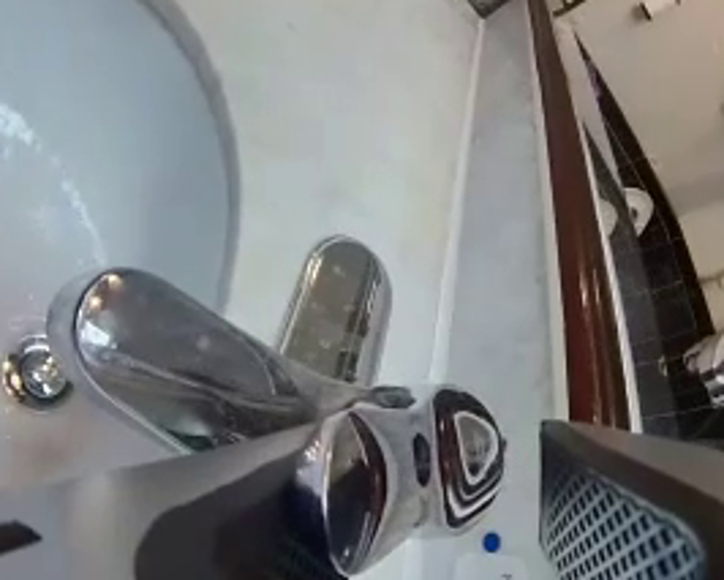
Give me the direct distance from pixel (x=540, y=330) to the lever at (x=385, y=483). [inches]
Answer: ~6.5 inches
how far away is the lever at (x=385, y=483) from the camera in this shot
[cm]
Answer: ~11.0 centimetres
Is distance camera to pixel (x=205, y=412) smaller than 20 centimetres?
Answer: yes
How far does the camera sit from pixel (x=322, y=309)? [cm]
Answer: ~24.4 centimetres
